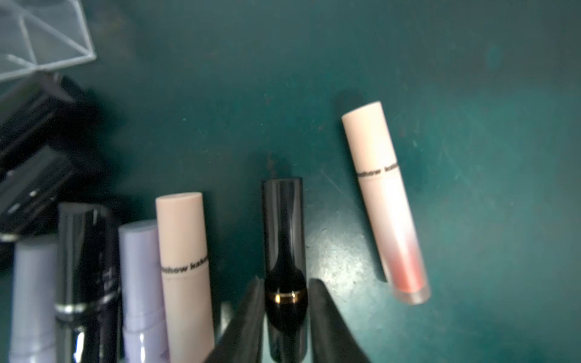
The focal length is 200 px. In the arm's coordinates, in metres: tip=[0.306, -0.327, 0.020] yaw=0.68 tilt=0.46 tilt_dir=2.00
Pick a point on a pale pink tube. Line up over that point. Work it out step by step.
Pale pink tube: at (364, 121)
Where the gripper would land: (287, 290)
Error right in the picture ≈ 0.036 m
Error up in the picture ≈ 0.075 m
Picture right, in the arm's axes = (cos(yaw), sin(yaw)) = (cos(0.68), sin(0.68)) = (0.778, 0.629)
Picture up, in the arm's axes = (-sin(yaw), cos(yaw)) = (-0.629, 0.778)
Move = error right × picture right + error up × picture up = 0.036 × (0.778, 0.629) + 0.075 × (-0.629, 0.778) = (-0.019, 0.081) m
Goal = tip + move = (0.306, -0.327) + (-0.019, 0.081) = (0.287, -0.246) m
Length of the move = √((-0.019)² + 0.081²) = 0.083 m
Already lined up (within 0.02 m)? 0.083 ≥ 0.02, so no
